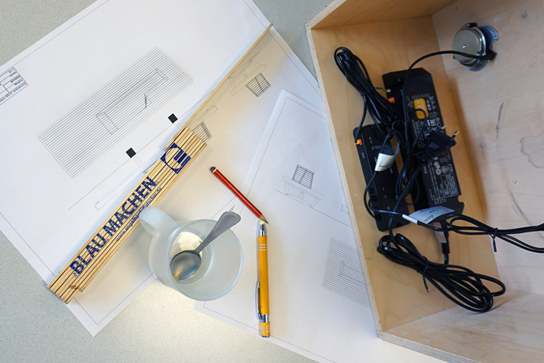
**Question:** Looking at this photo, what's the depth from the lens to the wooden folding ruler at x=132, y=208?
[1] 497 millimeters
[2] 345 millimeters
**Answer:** [1] 497 millimeters

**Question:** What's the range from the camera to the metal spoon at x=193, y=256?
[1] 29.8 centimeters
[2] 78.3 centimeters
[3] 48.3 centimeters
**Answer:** [3] 48.3 centimeters

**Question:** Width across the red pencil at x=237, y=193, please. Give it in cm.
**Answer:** 0.7 centimeters

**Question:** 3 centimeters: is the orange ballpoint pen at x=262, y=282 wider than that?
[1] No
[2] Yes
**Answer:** [1] No

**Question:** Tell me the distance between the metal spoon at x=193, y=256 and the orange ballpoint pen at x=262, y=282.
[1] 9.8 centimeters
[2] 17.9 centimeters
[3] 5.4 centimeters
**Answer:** [1] 9.8 centimeters

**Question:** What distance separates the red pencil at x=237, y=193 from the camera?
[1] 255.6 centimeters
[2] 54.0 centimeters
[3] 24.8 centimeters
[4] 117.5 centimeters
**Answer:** [2] 54.0 centimeters

